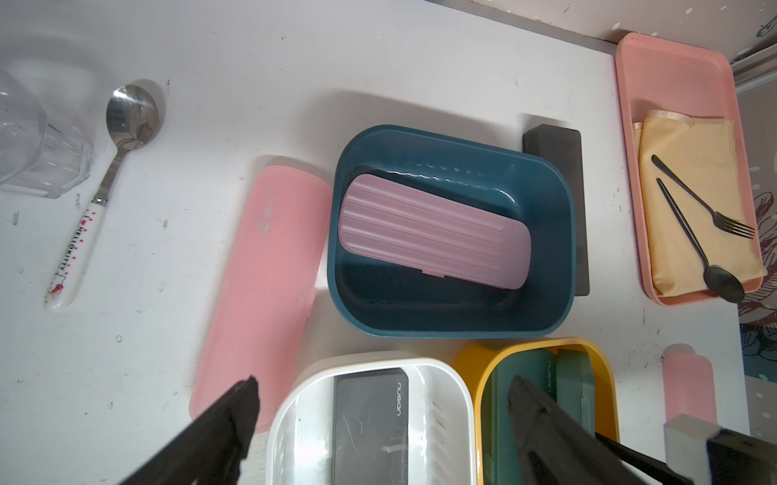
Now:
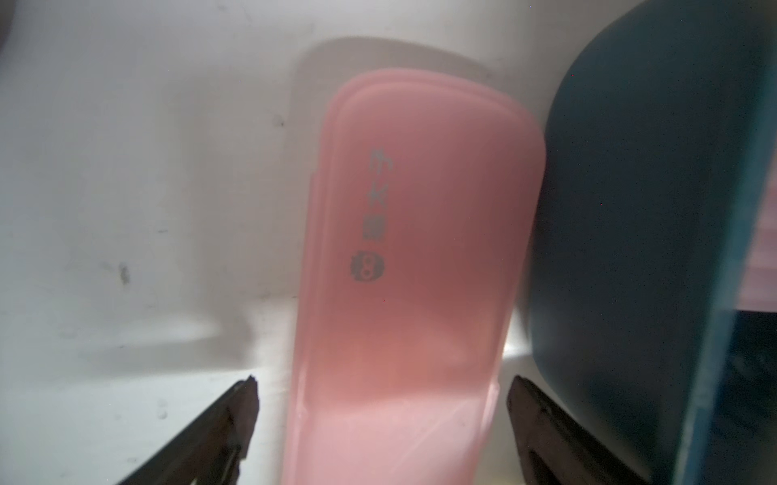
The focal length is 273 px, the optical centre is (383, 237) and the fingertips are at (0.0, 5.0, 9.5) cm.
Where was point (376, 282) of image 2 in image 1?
[265, 233]
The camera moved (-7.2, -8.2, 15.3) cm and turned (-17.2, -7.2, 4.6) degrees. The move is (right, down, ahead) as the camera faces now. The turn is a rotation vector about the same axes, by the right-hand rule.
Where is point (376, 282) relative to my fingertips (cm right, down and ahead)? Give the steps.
Match in image 1: (265, 233)
Lens distortion: small
Without the rotation = (265, 233) rotated by (17.2, 7.2, -4.6) degrees = (296, 159)
Shift in y = 159 − 282 = -123 px
Pixels from centre = 159 − 237 = -78 px
Depth = (focal length × move down − pixels from centre × move ahead) / shift = (273 × (-8.2) − (-78) × 15.3) / (-123) = (-2238.6 − (-1193.4)) / (-123) = -1045.2 / (-123) = 8.5 cm
Right of the camera = (x − centre x) × depth / focal length = (376 − 383) × 8.5 / 273 = -0.2 cm
Down from the camera = (y − centre y) × depth / focal length = (282 − 237) × 8.5 / 273 = 1.4 cm
From the fingertips = (right, down, depth) − fingertips = (-0.2, 1.4, 8.5) − (0.0, 5.0, 9.5) = (-0.2, -3.6, -1.0) cm
Would closing now pinch that exact spot? no
